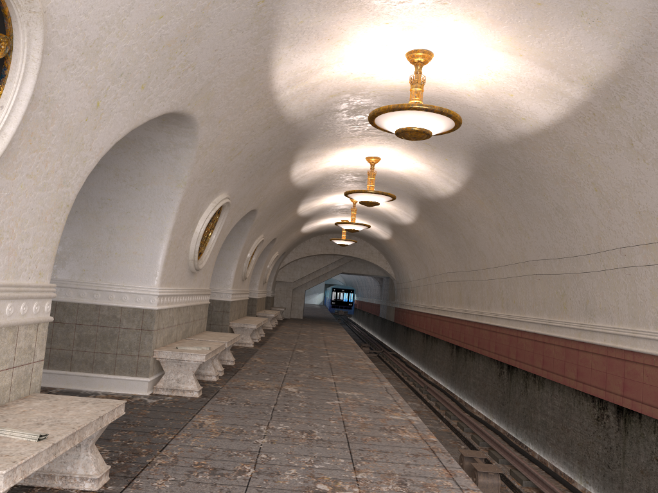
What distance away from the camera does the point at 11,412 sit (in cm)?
323

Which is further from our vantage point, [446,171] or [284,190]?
[284,190]

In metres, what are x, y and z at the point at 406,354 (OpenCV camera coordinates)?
(3.06, 4.28, 22.55)

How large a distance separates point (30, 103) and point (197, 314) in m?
6.23

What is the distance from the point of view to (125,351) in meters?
6.52

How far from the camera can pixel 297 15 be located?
485 centimetres

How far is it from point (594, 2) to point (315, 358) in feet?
27.9

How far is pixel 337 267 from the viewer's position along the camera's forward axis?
2734cm

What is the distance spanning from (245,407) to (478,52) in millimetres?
4550

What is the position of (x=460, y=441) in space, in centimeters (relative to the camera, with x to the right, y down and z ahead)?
(239, 355, 1036)

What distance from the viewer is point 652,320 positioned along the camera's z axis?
6329 mm

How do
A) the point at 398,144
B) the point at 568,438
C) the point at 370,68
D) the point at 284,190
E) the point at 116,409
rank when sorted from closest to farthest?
the point at 116,409
the point at 370,68
the point at 568,438
the point at 398,144
the point at 284,190

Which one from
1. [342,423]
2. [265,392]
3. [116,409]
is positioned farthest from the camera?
[265,392]

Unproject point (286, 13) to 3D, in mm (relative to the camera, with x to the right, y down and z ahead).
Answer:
(-356, -1941, 4747)

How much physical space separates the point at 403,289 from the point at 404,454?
18.8 metres

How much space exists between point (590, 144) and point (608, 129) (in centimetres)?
47

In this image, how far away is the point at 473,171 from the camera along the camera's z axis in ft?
31.3

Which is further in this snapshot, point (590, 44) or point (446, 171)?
point (446, 171)

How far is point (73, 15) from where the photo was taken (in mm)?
2989

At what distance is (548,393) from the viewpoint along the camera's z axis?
9135 millimetres

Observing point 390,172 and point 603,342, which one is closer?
point 603,342

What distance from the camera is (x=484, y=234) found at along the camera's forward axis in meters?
11.4

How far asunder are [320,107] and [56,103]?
15.2 ft
